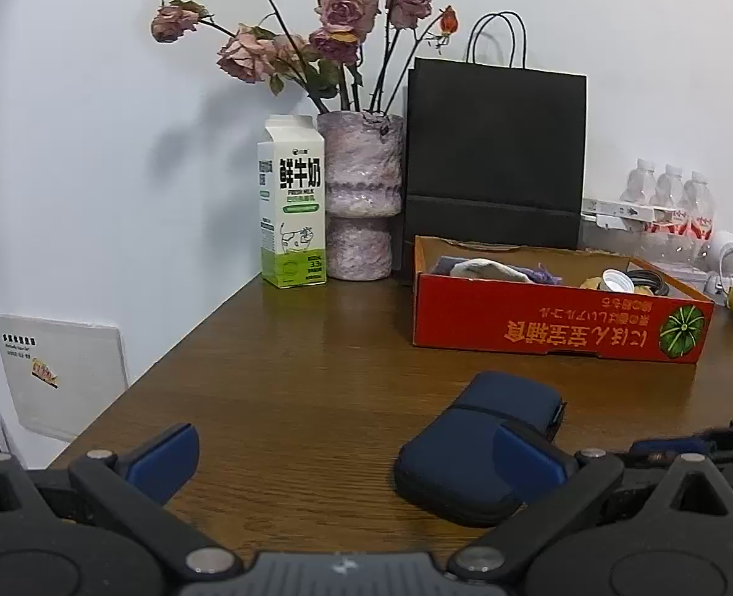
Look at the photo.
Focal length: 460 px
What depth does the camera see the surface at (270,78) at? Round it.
0.53 m
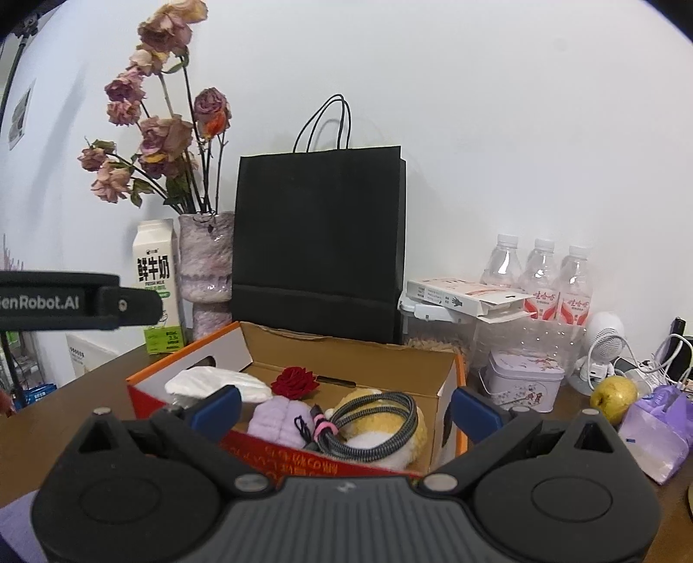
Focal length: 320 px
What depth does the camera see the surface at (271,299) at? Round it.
0.46 m
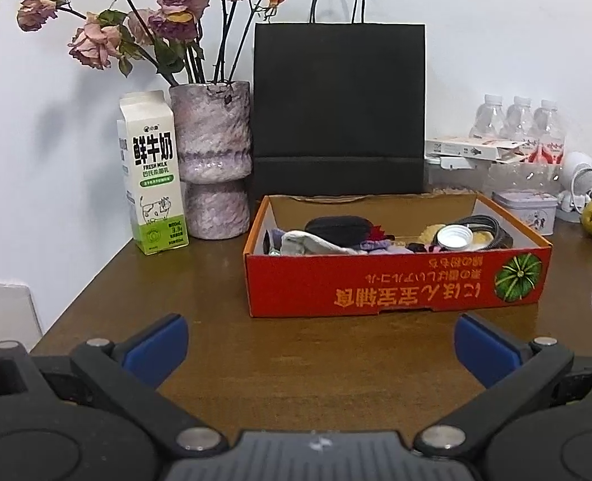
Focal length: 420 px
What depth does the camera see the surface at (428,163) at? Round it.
0.60 m
